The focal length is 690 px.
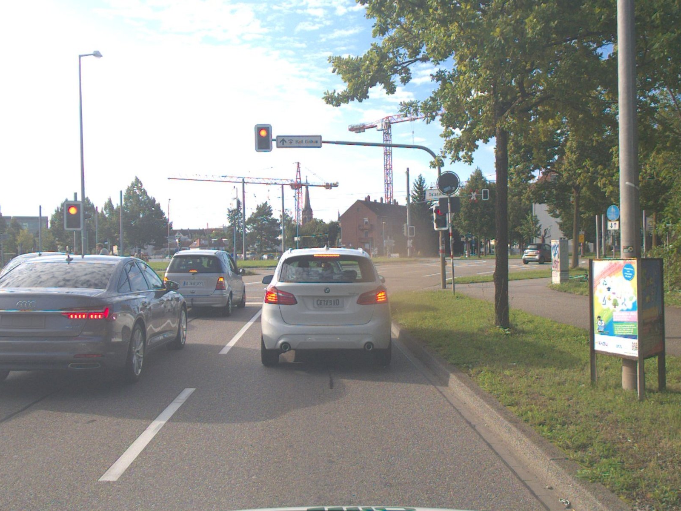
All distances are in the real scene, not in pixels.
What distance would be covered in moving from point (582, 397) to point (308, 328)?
3.56m

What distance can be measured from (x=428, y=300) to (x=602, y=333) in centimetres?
1119

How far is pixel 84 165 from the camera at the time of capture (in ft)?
96.8

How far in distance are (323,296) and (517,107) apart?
4.46m

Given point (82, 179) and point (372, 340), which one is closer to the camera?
point (372, 340)

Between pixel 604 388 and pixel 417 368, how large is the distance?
9.54ft

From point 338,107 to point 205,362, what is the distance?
5126 millimetres

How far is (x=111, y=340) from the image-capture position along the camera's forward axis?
719 centimetres

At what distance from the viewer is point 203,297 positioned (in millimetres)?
16184

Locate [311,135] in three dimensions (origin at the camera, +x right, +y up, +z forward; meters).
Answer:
(-1.14, 4.43, 26.67)

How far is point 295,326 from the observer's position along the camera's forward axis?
881 centimetres

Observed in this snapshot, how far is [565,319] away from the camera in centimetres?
1322

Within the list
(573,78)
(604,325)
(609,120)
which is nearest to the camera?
(604,325)

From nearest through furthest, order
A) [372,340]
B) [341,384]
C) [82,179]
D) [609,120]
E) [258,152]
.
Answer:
[341,384], [372,340], [609,120], [258,152], [82,179]

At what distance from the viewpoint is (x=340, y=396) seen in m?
7.39

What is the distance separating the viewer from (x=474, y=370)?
7886mm

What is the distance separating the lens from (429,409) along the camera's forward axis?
6760mm

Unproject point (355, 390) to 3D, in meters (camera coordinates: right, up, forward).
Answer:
(0.16, -1.43, 7.69)

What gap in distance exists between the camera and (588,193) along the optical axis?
36471 mm

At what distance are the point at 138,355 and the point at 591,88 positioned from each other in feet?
22.7

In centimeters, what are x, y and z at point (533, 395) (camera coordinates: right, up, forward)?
(183, -127, 657)

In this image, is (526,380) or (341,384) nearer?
(526,380)
